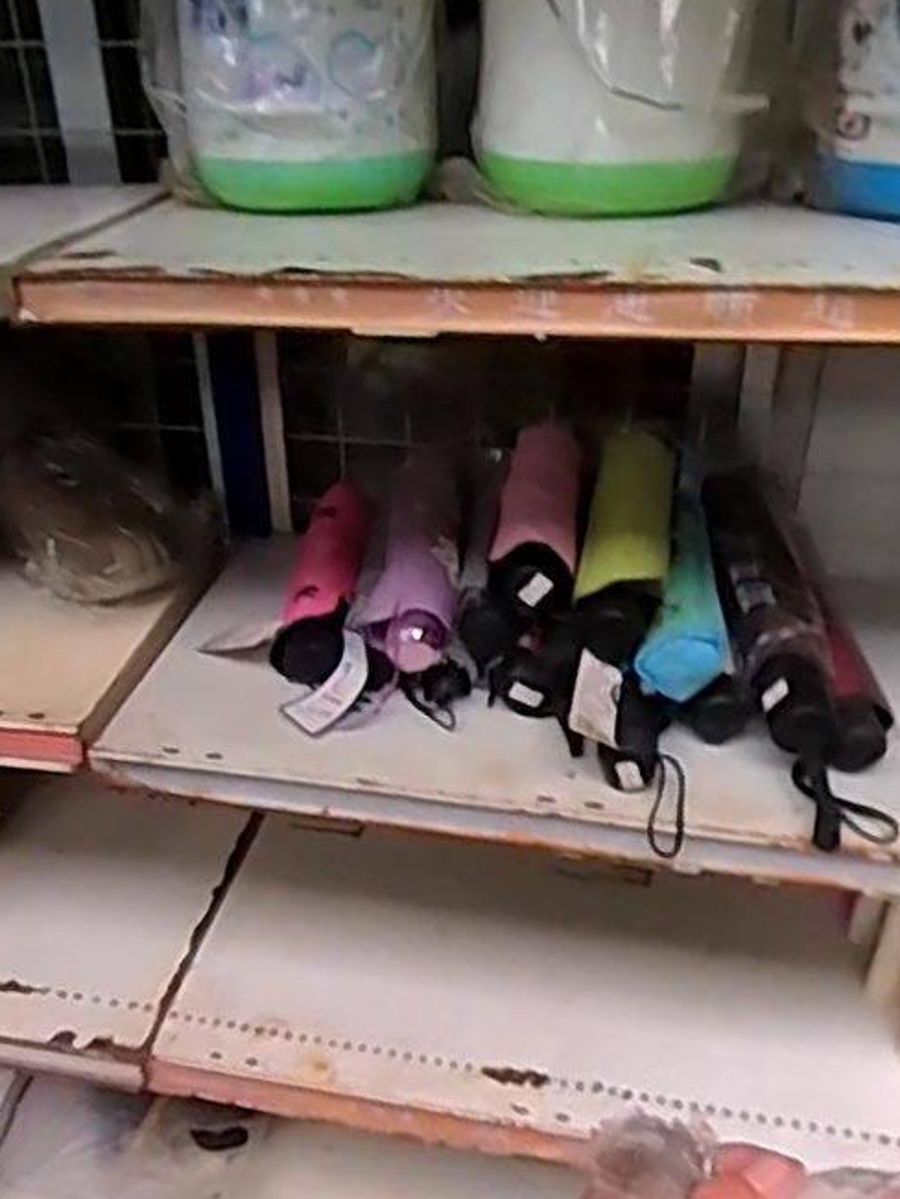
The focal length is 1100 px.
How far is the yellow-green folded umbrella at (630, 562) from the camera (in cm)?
78.7
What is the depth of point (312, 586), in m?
0.85
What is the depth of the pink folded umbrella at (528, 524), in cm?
81.4
